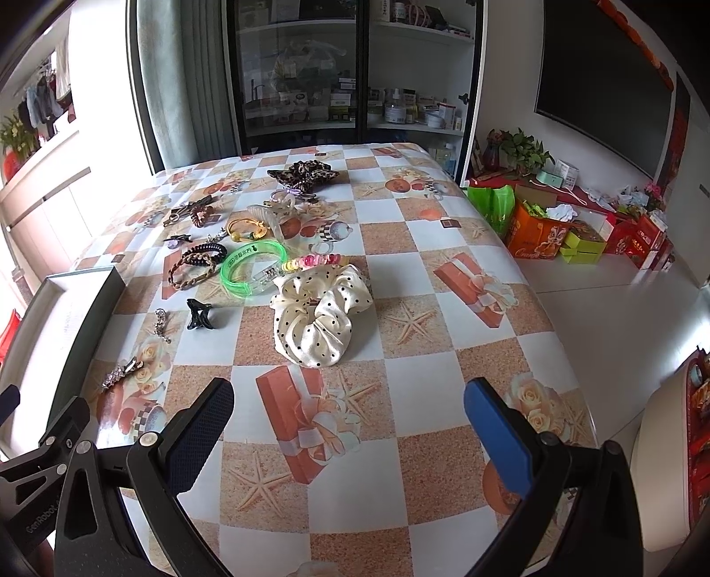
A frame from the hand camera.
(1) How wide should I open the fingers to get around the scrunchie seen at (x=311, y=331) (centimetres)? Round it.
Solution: 7 cm.
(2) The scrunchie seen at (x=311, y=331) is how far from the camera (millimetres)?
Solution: 213 mm.
